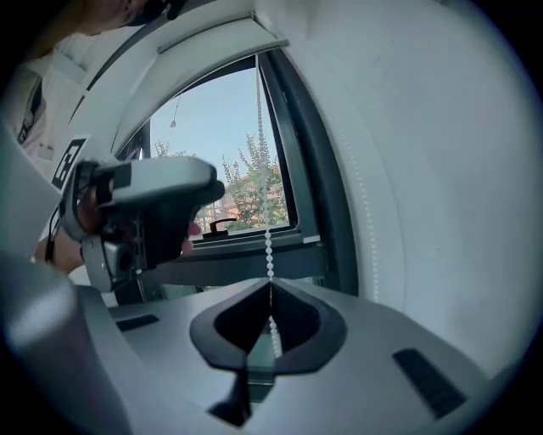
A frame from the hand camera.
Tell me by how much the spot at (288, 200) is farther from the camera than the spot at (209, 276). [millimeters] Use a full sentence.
The spot at (288, 200) is more remote from the camera than the spot at (209, 276) by 196 mm.

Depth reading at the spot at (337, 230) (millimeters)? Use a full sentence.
The picture puts the spot at (337, 230) at a depth of 193 mm.

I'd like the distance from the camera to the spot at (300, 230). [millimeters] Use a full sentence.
The spot at (300, 230) is at a depth of 237 mm.

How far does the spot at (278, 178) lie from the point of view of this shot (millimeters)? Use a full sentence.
Relative to the camera, the spot at (278, 178) sits at a depth of 460 mm.

